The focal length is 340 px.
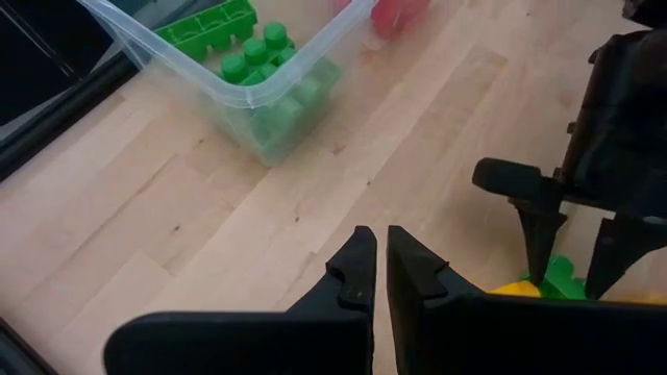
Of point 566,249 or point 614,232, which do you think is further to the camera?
point 566,249

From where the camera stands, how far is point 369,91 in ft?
1.33

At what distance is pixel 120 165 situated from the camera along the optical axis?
0.35 meters

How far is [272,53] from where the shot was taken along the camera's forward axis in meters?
0.38

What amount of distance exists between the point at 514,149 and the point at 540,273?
0.16 m

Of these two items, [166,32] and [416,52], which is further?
[416,52]

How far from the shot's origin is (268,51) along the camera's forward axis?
38.1cm

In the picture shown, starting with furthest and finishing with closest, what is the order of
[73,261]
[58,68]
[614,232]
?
1. [58,68]
2. [73,261]
3. [614,232]

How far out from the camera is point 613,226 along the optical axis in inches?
11.21

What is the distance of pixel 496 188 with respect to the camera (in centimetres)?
27.0

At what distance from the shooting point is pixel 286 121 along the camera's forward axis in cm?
30.8

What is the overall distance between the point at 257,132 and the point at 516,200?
22.8cm

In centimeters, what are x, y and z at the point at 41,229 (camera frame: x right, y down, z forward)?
(-28.7, 3.7, 32.5)

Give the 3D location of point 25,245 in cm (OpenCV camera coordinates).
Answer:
(-29.7, 5.1, 31.9)

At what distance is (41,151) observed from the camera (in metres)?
0.35

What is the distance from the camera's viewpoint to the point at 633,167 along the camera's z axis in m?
0.24

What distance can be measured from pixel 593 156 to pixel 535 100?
0.614 ft

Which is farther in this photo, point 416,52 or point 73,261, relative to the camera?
point 416,52

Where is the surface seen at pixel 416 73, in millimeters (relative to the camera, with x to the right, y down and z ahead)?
(100, -147, 420)

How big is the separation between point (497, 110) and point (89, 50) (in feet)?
5.38

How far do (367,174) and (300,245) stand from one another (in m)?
0.10

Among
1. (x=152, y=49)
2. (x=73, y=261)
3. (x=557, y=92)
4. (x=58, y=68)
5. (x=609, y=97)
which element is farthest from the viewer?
(x=58, y=68)

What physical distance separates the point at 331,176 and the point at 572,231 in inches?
10.19
